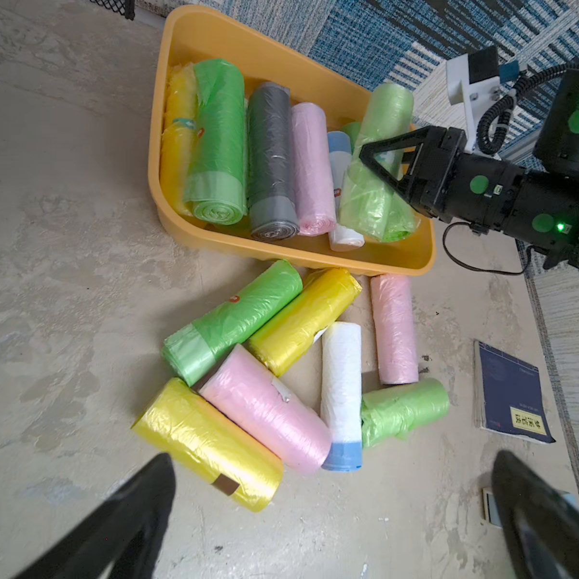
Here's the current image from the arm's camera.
The yellow roll at (182, 425) sits 0.212 m from the gripper's fingertips.
Laterally, the pink roll at (242, 391) lies away from the gripper tips by 0.081 m left.
The forward distance from the fingertips along the gripper's pointing direction to the pink roll at (242, 391) is 0.152 m.
